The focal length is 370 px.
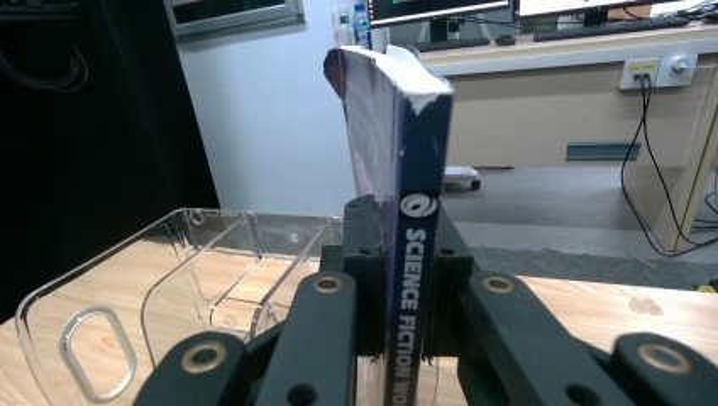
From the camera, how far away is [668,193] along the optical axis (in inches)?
50.32

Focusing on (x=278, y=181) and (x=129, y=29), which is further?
(x=278, y=181)

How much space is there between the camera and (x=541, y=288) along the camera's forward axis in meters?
0.384

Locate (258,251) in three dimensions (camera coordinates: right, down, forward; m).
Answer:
(-0.087, 0.042, 0.320)

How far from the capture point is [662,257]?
4.250 feet

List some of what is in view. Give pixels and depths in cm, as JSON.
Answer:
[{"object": "book", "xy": [420, 170], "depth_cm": 5.7}, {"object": "rack", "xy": [170, 279], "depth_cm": 24.7}]

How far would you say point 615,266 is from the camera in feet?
4.238

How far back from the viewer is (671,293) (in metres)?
0.355

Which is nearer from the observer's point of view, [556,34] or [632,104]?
[632,104]

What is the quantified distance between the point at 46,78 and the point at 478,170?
199.0 cm

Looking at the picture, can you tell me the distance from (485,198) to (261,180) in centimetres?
111.8

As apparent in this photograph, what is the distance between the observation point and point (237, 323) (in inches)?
15.44

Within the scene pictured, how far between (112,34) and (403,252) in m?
1.588

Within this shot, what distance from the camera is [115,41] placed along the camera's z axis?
1.274 metres

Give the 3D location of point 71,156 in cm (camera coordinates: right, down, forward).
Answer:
(-104.8, -17.0, 133.8)

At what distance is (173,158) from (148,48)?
42.8 centimetres

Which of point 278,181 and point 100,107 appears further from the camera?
point 278,181

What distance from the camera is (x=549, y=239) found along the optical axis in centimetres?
147.9
